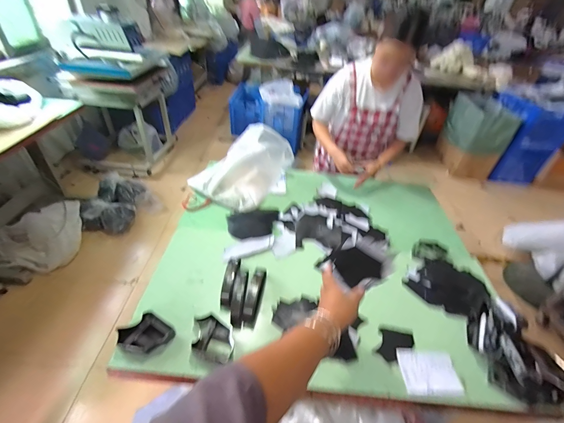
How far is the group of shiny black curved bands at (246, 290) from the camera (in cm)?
88.7
